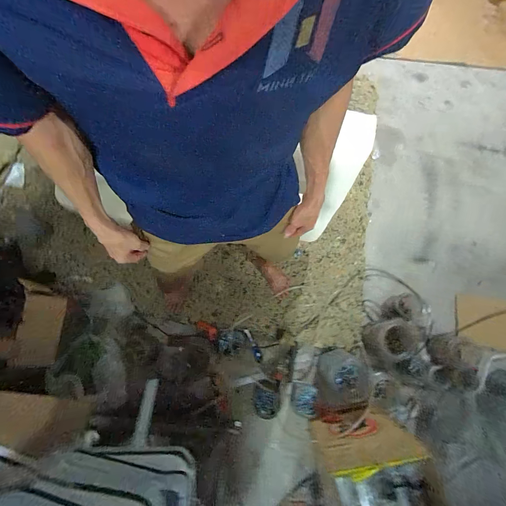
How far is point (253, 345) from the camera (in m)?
1.230
